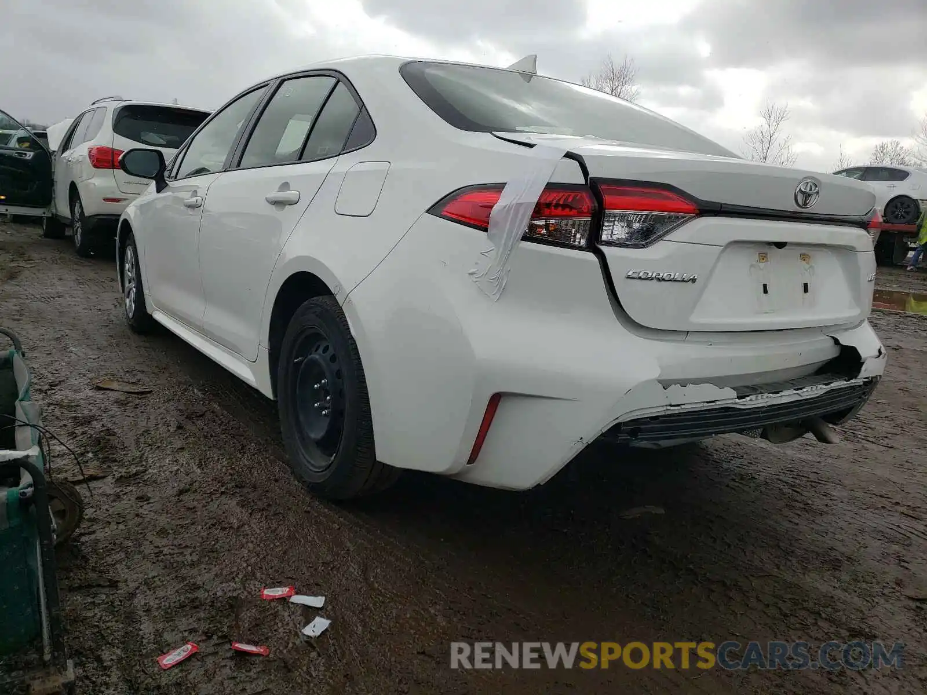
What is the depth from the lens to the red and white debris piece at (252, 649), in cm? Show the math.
Edge pixels: (230, 646), (269, 652)
True size across the line of sight ≈ 10.7 cm
Apparent size = √((269 - 230)² + (652 - 646)²) = 39 px
Focal length ≈ 710 px
Depth = focal length × true size / apparent size = 710 × 10.7 / 39 = 194.8 cm
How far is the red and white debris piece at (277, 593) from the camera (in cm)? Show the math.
Edge pixels: (260, 595), (295, 592)
True size across the line of sight ≈ 10.7 cm
Apparent size = √((295 - 260)² + (595 - 592)²) = 35 px
Depth = focal length × true size / apparent size = 710 × 10.7 / 35 = 217.1 cm
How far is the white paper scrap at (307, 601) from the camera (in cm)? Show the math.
Edge pixels: (289, 599), (324, 602)
True size across the line of sight ≈ 10.8 cm
Apparent size = √((324 - 289)² + (602 - 599)²) = 35 px
Depth = focal length × true size / apparent size = 710 × 10.8 / 35 = 219.1 cm
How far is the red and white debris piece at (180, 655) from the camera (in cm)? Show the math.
Edge pixels: (158, 665), (198, 646)
True size across the line of sight ≈ 11.5 cm
Apparent size = √((198 - 158)² + (665 - 646)²) = 44 px
Depth = focal length × true size / apparent size = 710 × 11.5 / 44 = 185.6 cm
